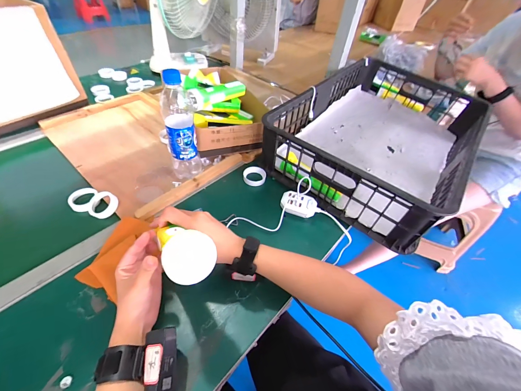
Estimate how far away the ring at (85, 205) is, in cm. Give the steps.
Endpoints: (68, 204), (97, 191)
Physical size ≈ 6.7 cm
Size in the image = √((97 - 68)² + (204 - 191)²) = 32 px
Focal length ≈ 240 px
Distance = focal length · physical size / size in the image = 240 · 6.7 / 32 = 50.2 cm
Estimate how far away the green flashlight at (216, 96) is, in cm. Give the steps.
Endpoints: (189, 99), (246, 89)
Physical size ≈ 15.6 cm
Size in the image = √((246 - 189)² + (99 - 89)²) = 58 px
Distance = focal length · physical size / size in the image = 240 · 15.6 / 58 = 64.6 cm
